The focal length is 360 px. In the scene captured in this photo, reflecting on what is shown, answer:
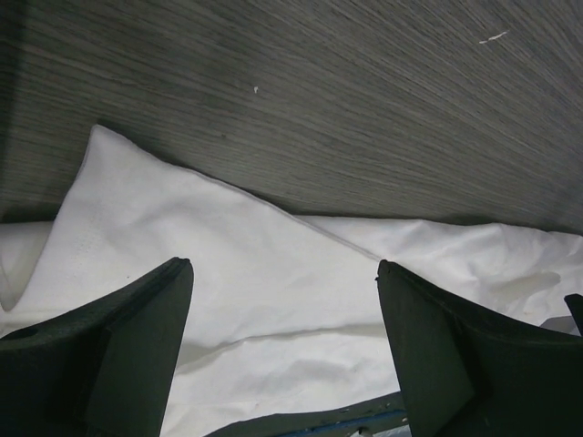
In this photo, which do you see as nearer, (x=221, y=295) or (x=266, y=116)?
(x=266, y=116)

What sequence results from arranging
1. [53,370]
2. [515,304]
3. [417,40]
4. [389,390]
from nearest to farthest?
[53,370] < [417,40] < [515,304] < [389,390]

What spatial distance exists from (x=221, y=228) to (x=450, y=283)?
0.793 ft

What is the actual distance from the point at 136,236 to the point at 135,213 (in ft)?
0.045

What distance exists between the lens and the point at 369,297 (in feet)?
1.059

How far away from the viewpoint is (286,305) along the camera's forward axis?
282 millimetres

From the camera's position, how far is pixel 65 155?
0.162 metres

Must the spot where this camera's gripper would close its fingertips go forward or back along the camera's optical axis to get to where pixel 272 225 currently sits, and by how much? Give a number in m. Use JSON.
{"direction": "forward", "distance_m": 0.082}

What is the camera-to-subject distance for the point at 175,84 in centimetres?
16.5

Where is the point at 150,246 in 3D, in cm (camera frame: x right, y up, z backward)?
(-7.8, -1.4, -19.5)

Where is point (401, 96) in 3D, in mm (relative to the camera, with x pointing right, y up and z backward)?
(68, 78, -222)

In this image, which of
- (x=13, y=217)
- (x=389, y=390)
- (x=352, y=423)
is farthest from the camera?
(x=352, y=423)

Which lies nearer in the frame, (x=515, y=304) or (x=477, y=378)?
(x=477, y=378)

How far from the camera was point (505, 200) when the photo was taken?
338mm

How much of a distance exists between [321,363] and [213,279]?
0.172 meters

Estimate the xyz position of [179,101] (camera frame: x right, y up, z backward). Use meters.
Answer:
(-0.054, 0.057, -0.170)

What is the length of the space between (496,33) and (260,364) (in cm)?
29.8

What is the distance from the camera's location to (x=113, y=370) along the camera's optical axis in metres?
0.080

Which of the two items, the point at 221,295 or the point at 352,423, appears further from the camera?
the point at 352,423

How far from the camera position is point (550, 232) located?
1.316 ft

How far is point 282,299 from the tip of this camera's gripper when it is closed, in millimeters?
133

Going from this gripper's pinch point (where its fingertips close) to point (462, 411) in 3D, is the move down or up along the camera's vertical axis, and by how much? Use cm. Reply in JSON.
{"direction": "down", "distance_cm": 2.3}

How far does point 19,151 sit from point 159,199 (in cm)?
6.2

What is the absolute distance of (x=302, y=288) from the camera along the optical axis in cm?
27.8

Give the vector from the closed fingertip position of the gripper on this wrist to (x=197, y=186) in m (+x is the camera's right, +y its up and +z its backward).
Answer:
(-0.048, 0.037, -0.045)

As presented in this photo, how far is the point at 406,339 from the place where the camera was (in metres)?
0.111

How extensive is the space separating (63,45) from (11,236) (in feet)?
0.303
